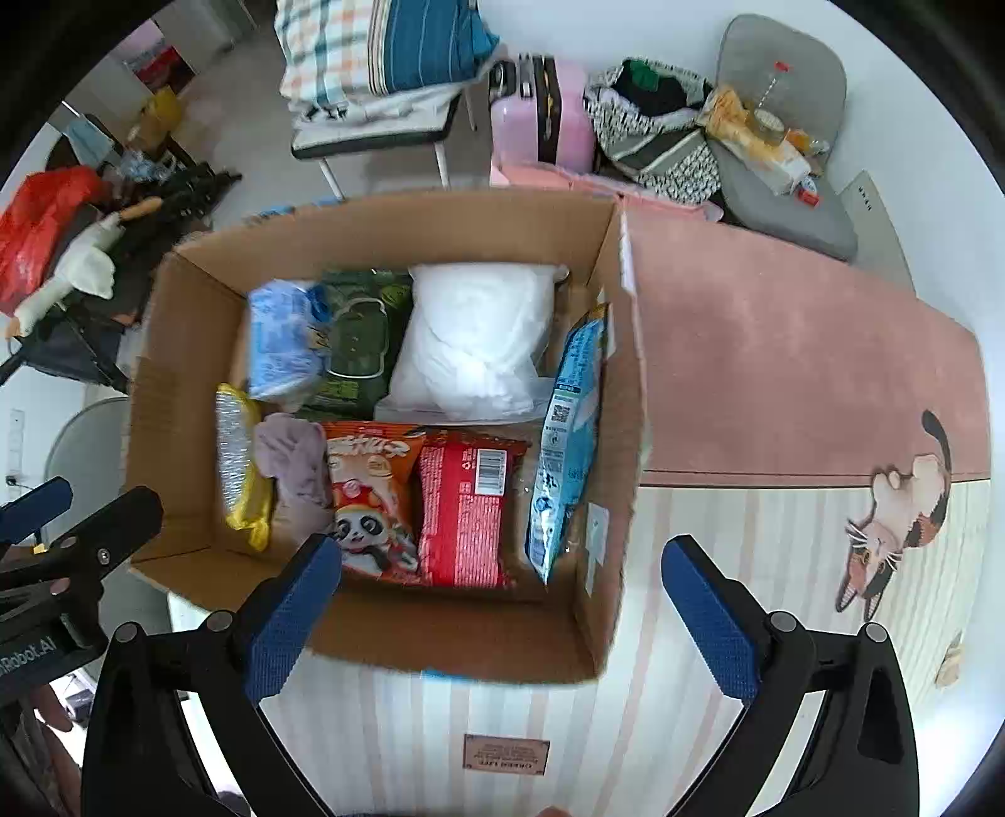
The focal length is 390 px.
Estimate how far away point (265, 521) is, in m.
0.269
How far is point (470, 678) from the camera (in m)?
0.153
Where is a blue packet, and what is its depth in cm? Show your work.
Location: (563, 464)
Edges: (547, 583), (588, 312)
Span in pixels = √((588 − 547)² + (583 − 312)²) = 274 px
Physical span ≈ 16.7 cm
Distance = focal length × physical span / span in pixels = 390 × 16.7 / 274 = 23.8 cm
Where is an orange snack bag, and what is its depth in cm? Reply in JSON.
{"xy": [371, 457], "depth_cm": 22.7}
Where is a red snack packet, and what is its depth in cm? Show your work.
Location: (465, 469)
Edges: (454, 585), (475, 435)
Span in pixels = √((475 − 454)² + (585 − 435)²) = 151 px
Physical span ≈ 9.9 cm
Distance = focal length × physical span / span in pixels = 390 × 9.9 / 151 = 25.6 cm
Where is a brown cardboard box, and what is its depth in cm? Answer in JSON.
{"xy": [556, 636], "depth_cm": 20.2}
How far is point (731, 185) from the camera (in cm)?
61.6
